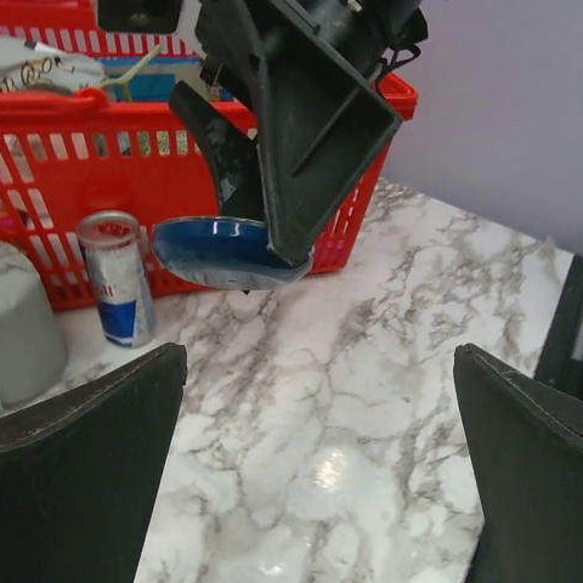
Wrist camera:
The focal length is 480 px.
The dark blue round shallow dish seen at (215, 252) is positioned to the gripper's left.
With respect to the fingers, the red basket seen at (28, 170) is located on the left.
Along the gripper's pointing direction, the red basket lies ahead of the fingertips by 248 mm.
